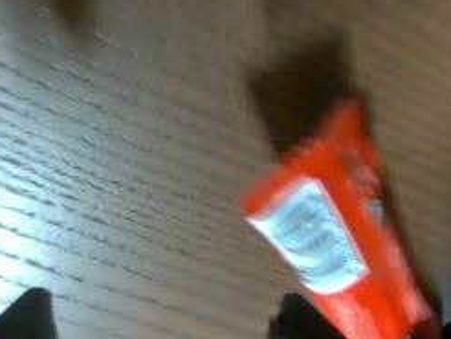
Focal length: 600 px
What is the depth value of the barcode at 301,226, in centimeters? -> 12.7 centimeters
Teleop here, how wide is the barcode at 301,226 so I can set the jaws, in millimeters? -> 15 millimeters
